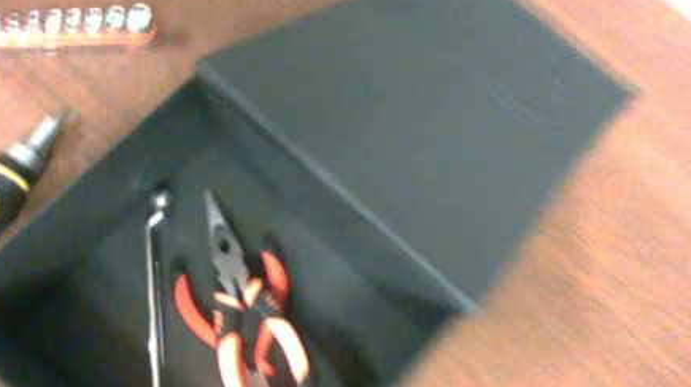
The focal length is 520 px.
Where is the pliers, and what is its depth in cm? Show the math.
Location: (251, 324)
Edge pixels: (202, 340), (287, 293)
Apparent size = sqrt((287 - 202)^2 + (340 - 293)^2) = 97 px
Real size: about 5.9 cm
Distance = focal length * real size / apparent size = 520 * 5.9 / 97 = 31.6 cm
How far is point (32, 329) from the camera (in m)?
0.32
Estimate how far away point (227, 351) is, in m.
0.29
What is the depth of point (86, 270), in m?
0.33
